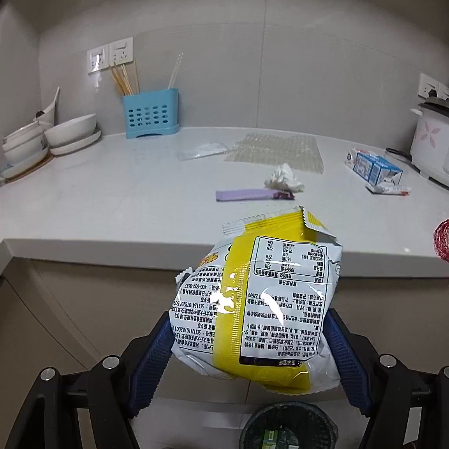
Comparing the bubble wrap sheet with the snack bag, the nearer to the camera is the snack bag.
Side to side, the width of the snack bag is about 7.1 cm.
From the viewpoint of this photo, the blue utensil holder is 52.5 cm away.
